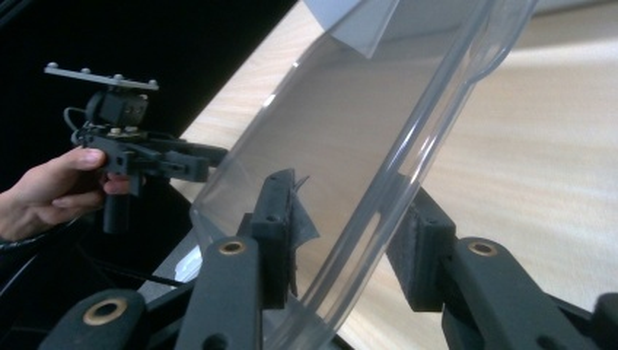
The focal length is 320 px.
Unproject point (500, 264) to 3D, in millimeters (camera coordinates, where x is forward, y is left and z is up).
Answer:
(63, -39, -18)

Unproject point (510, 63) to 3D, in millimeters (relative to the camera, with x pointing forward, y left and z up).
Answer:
(200, -129, 72)

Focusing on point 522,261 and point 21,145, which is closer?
point 522,261

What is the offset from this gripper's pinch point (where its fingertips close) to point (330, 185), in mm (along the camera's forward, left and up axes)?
(123, -8, 1)

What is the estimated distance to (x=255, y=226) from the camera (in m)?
0.07

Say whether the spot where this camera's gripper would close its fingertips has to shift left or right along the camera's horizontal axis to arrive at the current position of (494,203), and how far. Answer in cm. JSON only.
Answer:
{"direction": "right", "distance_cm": 8.4}

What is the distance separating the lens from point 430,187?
0.19 m

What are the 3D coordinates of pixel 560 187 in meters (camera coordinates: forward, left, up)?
(0.142, -0.115, -0.005)

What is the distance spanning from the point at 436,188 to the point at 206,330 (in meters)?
0.16

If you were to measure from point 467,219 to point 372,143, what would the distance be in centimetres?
9.2

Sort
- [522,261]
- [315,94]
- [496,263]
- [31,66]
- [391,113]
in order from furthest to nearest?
1. [31,66]
2. [315,94]
3. [391,113]
4. [522,261]
5. [496,263]

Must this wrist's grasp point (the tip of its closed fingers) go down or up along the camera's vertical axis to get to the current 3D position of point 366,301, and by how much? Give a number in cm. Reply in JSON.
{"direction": "down", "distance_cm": 5.9}

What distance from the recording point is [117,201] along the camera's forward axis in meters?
0.33

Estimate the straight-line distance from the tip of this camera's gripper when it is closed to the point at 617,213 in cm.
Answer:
11.6

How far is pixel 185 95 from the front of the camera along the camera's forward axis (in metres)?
1.02

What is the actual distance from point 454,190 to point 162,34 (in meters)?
1.01

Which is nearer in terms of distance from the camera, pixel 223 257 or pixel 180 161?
pixel 223 257

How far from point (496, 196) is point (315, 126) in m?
0.17

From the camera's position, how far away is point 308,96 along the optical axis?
0.34 meters

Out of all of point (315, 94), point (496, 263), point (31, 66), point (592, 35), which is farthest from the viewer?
point (31, 66)

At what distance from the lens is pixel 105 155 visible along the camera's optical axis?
290mm

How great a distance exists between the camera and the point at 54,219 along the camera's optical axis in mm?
314

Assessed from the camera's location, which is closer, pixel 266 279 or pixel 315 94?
pixel 266 279

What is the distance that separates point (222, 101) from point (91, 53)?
633 millimetres

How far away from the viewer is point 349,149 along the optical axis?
0.24 metres

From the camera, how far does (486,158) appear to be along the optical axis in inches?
6.83

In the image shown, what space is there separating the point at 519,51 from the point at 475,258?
0.19m
